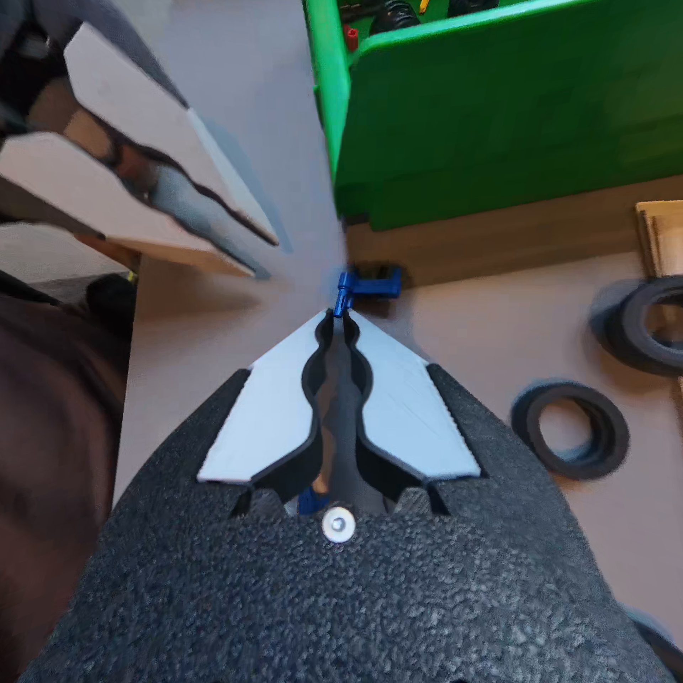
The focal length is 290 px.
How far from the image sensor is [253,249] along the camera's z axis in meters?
0.183

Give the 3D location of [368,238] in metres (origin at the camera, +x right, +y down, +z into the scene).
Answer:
(0.016, -0.063, 0.176)

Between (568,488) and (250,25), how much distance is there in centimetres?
37.6

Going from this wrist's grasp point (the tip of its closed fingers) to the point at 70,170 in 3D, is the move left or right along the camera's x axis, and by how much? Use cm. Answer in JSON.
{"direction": "left", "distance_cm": 11.0}

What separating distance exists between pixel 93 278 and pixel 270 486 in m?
1.342

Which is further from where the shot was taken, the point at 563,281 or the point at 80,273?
the point at 80,273

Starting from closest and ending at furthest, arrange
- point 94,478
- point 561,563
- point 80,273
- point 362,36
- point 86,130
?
1. point 561,563
2. point 86,130
3. point 94,478
4. point 362,36
5. point 80,273

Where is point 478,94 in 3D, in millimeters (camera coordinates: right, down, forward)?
(43, -78, 91)

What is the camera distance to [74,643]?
0.041m

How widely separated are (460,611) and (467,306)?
0.142 metres

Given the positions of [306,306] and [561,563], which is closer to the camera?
[561,563]

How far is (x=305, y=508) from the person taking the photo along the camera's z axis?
0.464ft

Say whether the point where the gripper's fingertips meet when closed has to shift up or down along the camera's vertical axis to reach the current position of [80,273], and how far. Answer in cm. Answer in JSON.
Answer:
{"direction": "up", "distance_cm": 23.8}

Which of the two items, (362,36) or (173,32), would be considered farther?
(173,32)

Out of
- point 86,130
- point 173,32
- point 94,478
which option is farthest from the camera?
point 173,32

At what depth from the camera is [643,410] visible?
13.9cm

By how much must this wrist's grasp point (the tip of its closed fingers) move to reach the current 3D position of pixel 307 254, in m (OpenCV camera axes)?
(-0.020, -0.040, 0.025)

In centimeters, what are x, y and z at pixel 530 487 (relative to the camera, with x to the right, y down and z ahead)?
(4.1, 3.1, 6.2)

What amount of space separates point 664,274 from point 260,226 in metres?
0.202

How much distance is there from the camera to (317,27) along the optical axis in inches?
5.72

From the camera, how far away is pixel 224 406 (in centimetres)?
8.1

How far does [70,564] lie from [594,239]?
0.337 metres

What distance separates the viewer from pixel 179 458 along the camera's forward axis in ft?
0.220

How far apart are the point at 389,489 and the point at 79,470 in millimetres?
202

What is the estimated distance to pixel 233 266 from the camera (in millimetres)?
144

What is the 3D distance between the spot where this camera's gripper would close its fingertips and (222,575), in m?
0.120

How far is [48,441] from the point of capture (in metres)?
0.169
